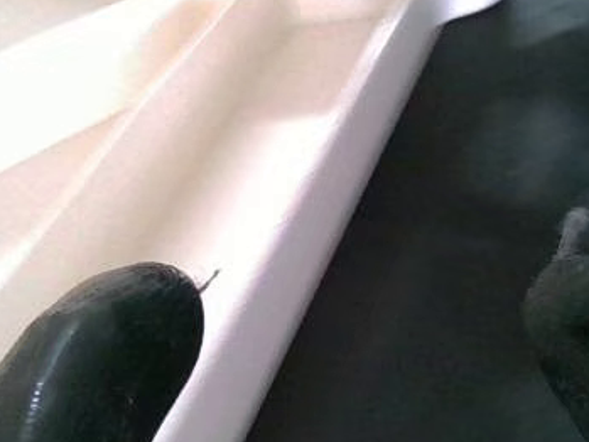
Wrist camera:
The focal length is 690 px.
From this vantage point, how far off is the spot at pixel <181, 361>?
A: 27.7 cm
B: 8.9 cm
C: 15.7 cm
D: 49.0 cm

B

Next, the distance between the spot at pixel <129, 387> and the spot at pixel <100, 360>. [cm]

0.6 cm.

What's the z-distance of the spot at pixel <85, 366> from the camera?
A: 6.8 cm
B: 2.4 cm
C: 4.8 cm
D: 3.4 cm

A

